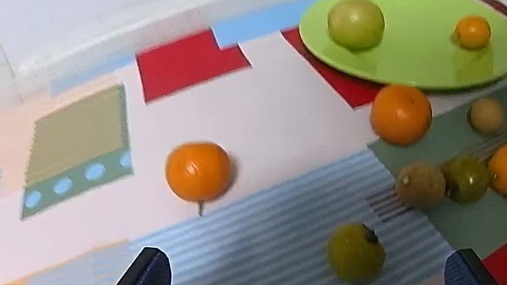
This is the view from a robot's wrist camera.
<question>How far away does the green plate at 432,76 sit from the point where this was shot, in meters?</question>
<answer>roughly 0.289m</answer>
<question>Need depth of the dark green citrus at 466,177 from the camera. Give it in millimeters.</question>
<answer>roughly 200mm</answer>
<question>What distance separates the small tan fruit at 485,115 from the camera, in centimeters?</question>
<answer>roughly 24.1cm</answer>
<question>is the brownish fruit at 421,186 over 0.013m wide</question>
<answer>yes</answer>
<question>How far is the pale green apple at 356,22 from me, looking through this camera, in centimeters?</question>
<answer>roughly 30.9cm</answer>
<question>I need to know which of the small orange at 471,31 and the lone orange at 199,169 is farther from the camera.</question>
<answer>the small orange</answer>
